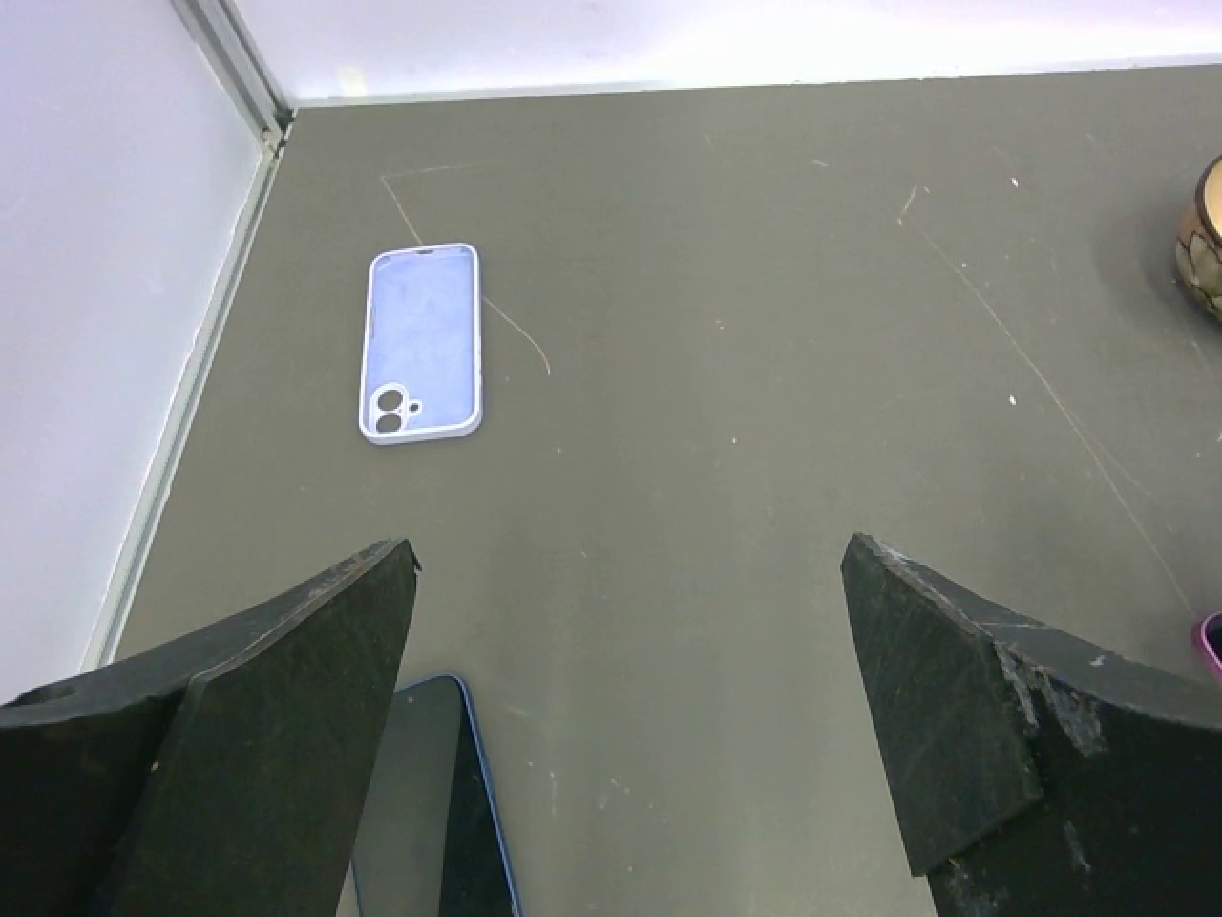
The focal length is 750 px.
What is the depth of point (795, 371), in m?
0.47
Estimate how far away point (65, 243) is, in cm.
44.0
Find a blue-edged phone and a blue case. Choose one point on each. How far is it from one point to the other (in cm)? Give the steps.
Blue-edged phone: pixel (430, 805), depth ≈ 35.6 cm
Blue case: pixel (424, 342), depth ≈ 49.4 cm
Offset across the image ≈ 24.6 cm
Depth offset = 49.4 - 35.6 = 13.8 cm
Distance = √(offset across the image² + depth offset²) = √(24.6² + 13.8²) = 28.2 cm
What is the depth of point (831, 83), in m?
0.59
